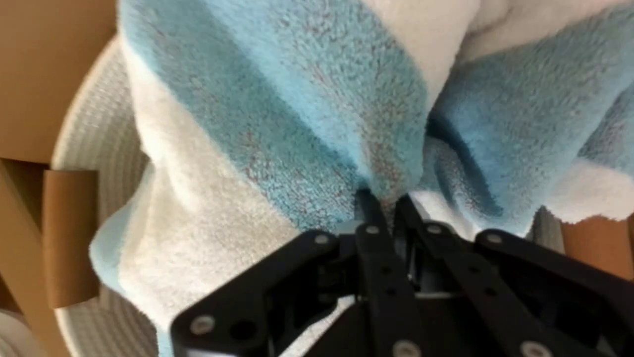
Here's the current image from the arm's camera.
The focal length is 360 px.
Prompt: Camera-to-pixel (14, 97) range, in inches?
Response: That's 13.8 inches.

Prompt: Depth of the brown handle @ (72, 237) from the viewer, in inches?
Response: That's 12.0 inches.

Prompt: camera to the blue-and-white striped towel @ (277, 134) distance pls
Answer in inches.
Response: The depth is 6.4 inches.

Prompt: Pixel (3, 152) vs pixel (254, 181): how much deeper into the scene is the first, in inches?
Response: Looks like 10.2 inches.

